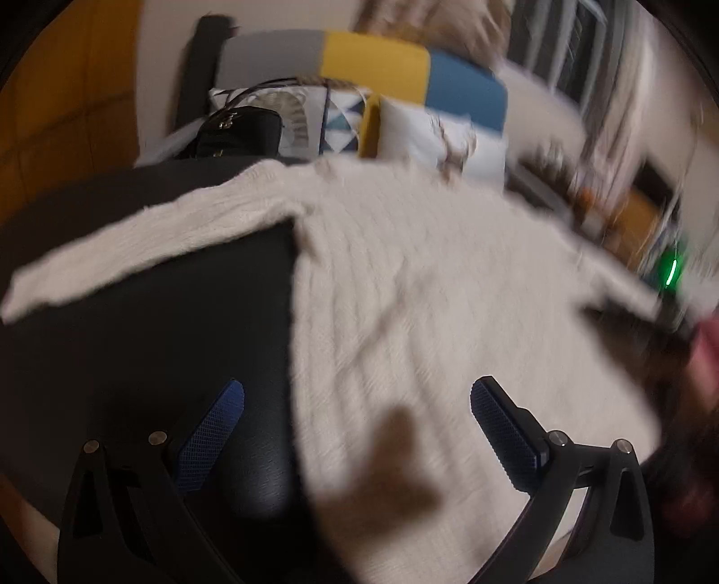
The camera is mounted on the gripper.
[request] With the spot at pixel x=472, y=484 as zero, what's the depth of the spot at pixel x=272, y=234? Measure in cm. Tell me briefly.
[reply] It's 12.4 centimeters deeper.
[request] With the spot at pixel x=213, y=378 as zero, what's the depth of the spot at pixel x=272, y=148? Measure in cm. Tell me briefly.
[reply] It's 48.0 centimeters deeper.
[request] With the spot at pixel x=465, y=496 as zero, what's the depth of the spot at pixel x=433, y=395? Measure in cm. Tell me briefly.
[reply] It's 4.3 centimeters deeper.
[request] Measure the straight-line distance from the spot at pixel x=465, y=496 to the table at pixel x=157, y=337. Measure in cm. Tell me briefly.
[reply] About 21.4 centimeters, straight-line.
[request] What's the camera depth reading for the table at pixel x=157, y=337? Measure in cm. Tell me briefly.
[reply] 15.0 centimeters from the camera.
